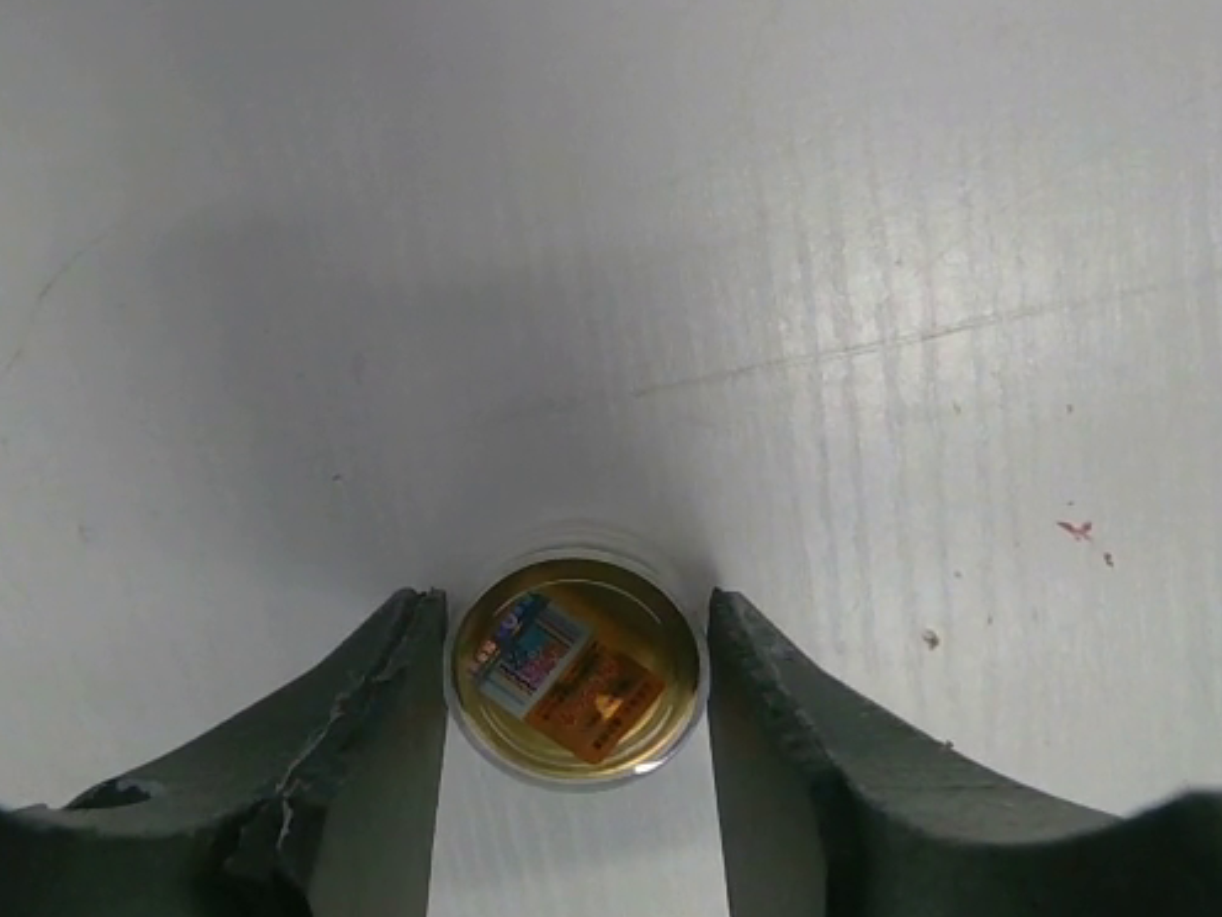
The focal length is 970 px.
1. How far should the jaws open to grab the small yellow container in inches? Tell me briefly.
1.5 inches or so.
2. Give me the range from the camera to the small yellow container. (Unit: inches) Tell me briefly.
Estimated at 5.5 inches.
